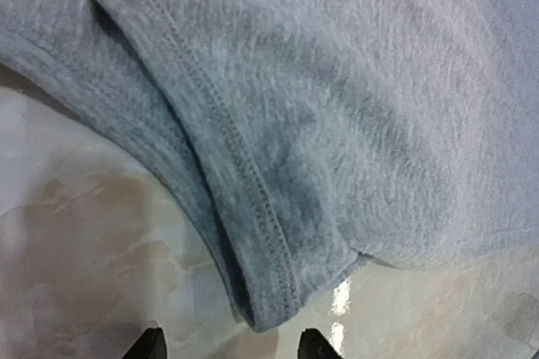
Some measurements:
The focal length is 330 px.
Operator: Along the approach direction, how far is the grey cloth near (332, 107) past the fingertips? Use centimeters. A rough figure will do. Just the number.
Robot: 5
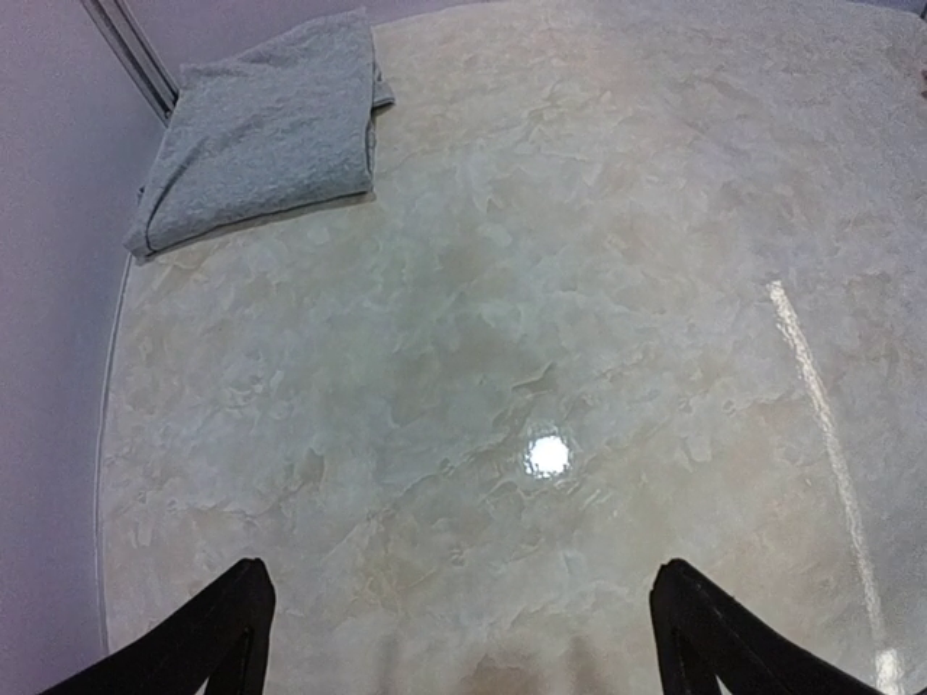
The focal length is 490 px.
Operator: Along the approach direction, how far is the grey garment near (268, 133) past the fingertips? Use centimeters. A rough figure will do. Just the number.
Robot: 34
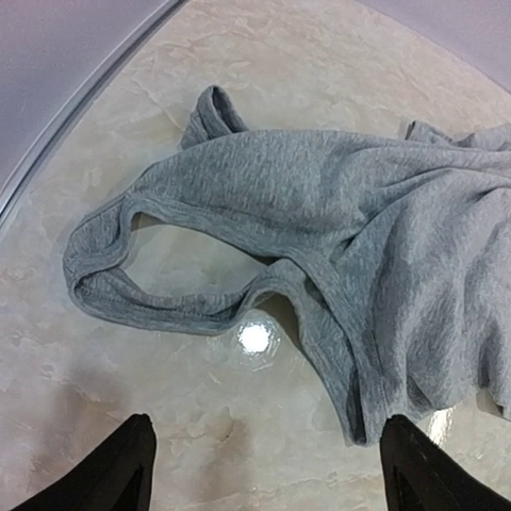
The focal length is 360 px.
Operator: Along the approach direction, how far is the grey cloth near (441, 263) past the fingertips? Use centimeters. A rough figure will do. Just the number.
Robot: 13
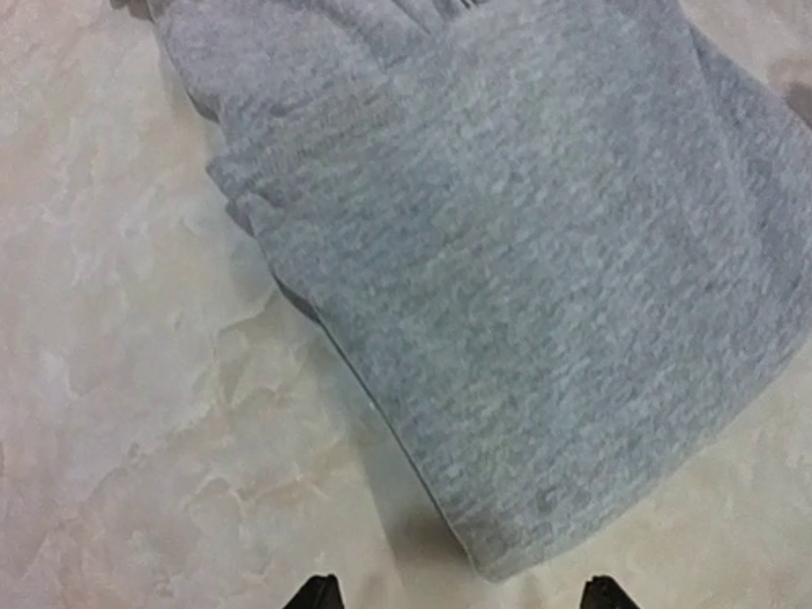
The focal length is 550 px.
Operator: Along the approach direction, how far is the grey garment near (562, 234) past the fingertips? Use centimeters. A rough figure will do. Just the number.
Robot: 12
